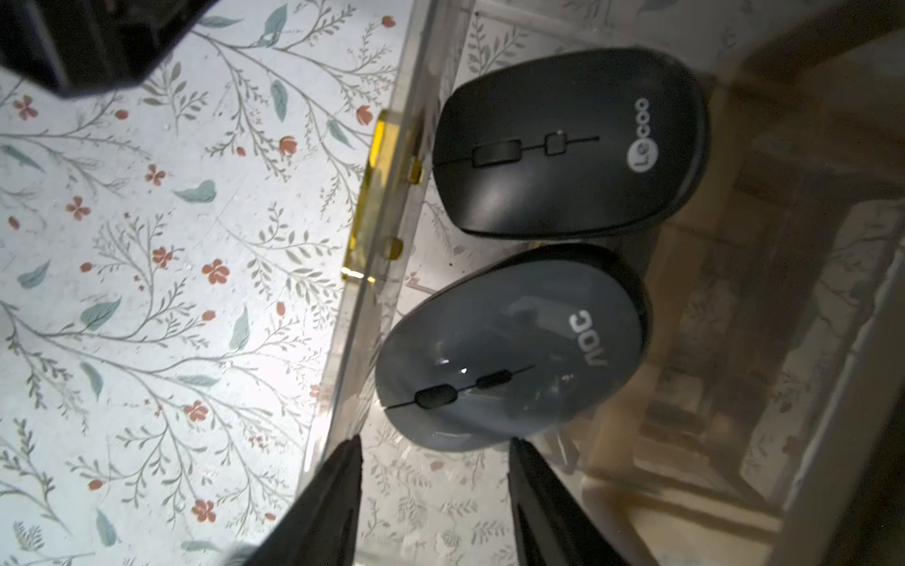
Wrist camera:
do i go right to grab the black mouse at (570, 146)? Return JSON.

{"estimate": true}

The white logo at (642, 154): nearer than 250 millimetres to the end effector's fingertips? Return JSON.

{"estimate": true}

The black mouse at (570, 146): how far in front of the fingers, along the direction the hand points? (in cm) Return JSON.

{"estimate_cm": 5.3}

